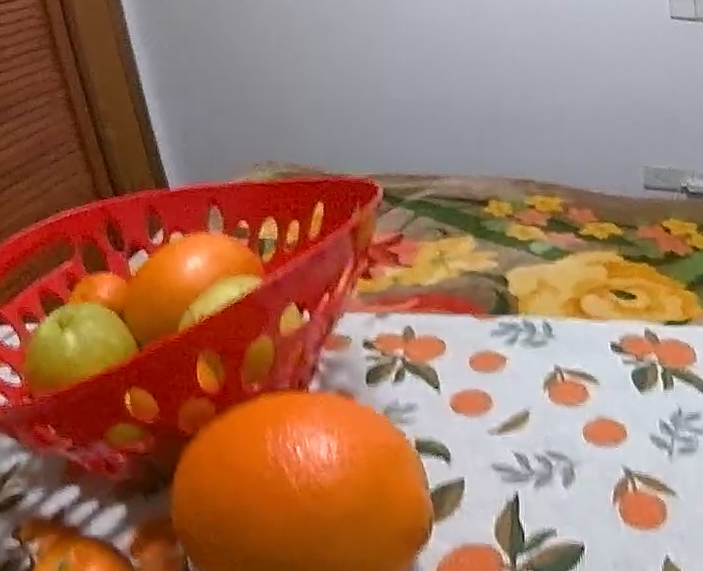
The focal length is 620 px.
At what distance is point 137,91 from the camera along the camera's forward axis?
225.1 centimetres

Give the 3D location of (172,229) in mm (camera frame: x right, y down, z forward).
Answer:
(-116, -41, 396)

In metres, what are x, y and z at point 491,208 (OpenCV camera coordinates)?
(0.285, -0.166, 1.261)

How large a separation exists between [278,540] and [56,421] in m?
0.095

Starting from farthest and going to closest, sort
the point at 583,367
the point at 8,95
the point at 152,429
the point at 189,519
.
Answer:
the point at 8,95 > the point at 583,367 > the point at 152,429 > the point at 189,519

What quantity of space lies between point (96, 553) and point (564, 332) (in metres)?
0.262

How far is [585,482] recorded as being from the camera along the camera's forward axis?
229 mm

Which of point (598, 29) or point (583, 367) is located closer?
point (583, 367)

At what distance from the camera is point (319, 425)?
0.179 meters

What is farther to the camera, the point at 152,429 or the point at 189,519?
the point at 152,429

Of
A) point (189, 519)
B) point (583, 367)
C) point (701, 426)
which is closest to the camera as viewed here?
point (189, 519)

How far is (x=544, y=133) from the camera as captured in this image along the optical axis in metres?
1.996

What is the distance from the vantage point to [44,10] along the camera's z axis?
1132mm

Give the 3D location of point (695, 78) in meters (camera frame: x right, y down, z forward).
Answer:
(1.076, -0.743, 1.723)

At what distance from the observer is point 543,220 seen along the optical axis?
1.190 m

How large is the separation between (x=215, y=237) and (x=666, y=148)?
195.0 centimetres

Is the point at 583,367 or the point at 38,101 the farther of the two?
the point at 38,101

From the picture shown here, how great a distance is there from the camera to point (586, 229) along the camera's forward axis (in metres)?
1.135

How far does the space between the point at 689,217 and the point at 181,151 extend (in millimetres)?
1913

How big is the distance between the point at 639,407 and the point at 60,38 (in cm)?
133.8

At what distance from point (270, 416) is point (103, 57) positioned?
223.5 cm

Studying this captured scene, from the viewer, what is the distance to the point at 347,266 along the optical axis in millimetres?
240

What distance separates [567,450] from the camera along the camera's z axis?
0.816 ft
